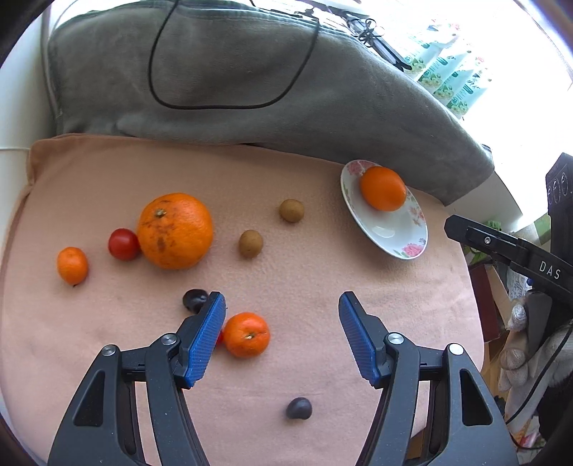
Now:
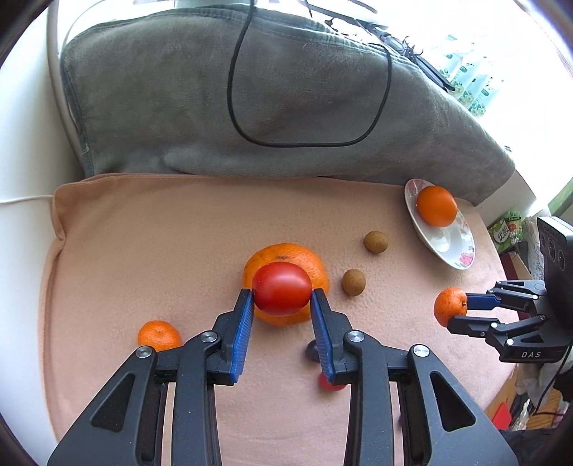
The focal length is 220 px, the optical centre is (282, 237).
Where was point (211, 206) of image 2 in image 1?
[143, 163]
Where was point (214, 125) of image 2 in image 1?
[151, 95]
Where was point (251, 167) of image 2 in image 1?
[183, 133]
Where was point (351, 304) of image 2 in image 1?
[246, 265]
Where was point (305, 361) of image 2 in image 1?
[183, 309]
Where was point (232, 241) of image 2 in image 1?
[150, 192]
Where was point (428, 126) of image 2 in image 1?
[363, 96]
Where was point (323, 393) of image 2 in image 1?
hidden
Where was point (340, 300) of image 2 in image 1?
[234, 259]
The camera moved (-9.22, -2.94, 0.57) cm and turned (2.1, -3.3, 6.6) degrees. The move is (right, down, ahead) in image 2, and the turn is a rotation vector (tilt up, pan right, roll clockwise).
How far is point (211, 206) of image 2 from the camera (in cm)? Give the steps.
In image 1: (143, 163)
Lens distortion: too large to triangulate
Depth by eye: about 23.2 cm
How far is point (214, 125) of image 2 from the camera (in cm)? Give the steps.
In image 1: (151, 95)
Lens distortion: too large to triangulate
Depth by eye: about 19.3 cm
